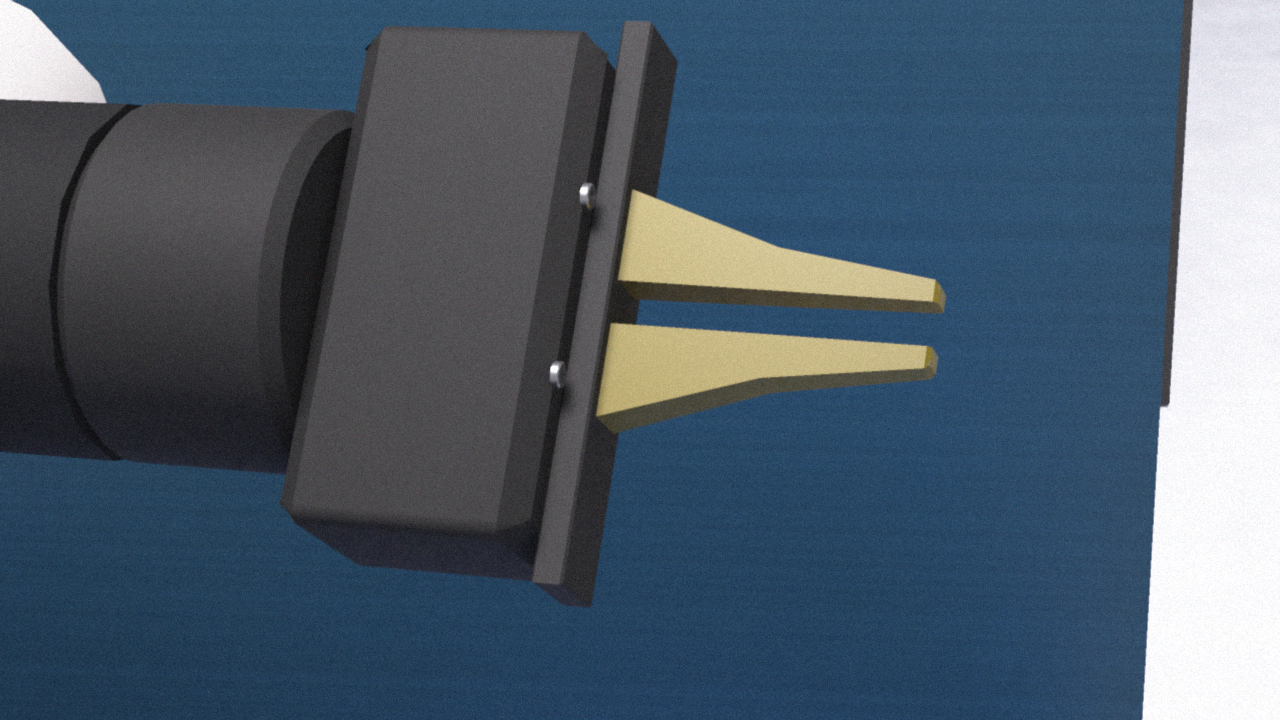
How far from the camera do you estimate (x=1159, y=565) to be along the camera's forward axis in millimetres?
2164

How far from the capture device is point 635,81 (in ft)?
1.75

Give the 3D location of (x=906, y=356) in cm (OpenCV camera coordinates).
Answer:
(4.7, -0.1, 50.7)

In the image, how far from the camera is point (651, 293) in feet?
1.74

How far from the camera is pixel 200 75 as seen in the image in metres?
0.82

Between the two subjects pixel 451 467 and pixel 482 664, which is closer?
pixel 451 467

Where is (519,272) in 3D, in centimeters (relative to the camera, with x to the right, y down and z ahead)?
(-2.2, -1.6, 51.6)

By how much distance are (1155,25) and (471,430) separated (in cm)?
33.7

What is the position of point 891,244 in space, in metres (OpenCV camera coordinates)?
(0.072, -0.033, 0.824)

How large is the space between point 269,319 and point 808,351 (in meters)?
0.10

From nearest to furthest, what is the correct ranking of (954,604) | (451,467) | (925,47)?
(451,467), (925,47), (954,604)

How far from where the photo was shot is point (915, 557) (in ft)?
2.88

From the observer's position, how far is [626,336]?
1.709 ft

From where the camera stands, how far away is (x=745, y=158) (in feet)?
2.68

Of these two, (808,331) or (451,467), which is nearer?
(451,467)

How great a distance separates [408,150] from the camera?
530mm

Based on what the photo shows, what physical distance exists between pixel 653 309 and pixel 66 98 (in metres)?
0.28

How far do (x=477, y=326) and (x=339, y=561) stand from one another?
39.9cm

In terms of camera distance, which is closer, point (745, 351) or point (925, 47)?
point (745, 351)

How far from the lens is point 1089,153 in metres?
0.80

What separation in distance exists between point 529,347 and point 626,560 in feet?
1.26

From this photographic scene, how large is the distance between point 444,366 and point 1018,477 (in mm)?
375

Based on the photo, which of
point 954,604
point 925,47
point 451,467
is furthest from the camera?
point 954,604
